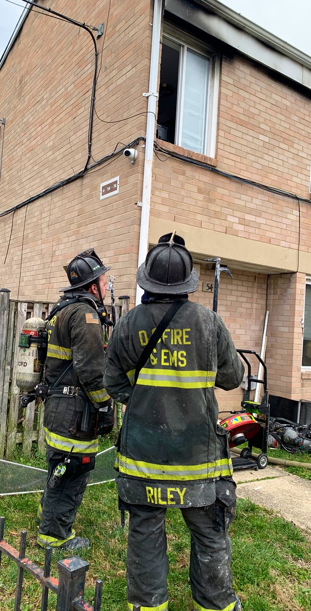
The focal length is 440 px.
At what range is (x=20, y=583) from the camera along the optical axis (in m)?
1.87

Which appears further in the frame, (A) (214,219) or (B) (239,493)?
(A) (214,219)

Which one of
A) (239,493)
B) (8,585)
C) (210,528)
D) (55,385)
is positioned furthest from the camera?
(239,493)

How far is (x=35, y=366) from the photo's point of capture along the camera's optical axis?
3537 mm

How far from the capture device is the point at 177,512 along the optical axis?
12.7ft

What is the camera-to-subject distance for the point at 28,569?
178cm

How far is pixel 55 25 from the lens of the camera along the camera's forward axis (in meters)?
8.21

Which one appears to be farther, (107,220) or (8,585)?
(107,220)

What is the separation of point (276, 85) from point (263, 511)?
6469 millimetres

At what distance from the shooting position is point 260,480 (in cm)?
497

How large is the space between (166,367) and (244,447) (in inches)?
172

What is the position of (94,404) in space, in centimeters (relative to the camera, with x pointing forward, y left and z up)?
(324, 45, -73)

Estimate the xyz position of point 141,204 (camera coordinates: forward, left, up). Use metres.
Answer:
(5.41, 0.17, 1.25)

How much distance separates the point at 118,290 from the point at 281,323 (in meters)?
3.18

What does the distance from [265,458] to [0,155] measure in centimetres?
916

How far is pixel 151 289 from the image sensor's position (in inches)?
94.4

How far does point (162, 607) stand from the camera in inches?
89.0

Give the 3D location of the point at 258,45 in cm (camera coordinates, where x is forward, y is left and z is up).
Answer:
(672, -158, 400)

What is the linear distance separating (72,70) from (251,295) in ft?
16.1

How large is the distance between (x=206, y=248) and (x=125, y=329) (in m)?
3.96

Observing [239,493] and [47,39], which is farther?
[47,39]

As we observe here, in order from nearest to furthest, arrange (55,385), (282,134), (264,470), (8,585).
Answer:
(8,585) < (55,385) < (264,470) < (282,134)

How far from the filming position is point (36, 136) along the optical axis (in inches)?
343
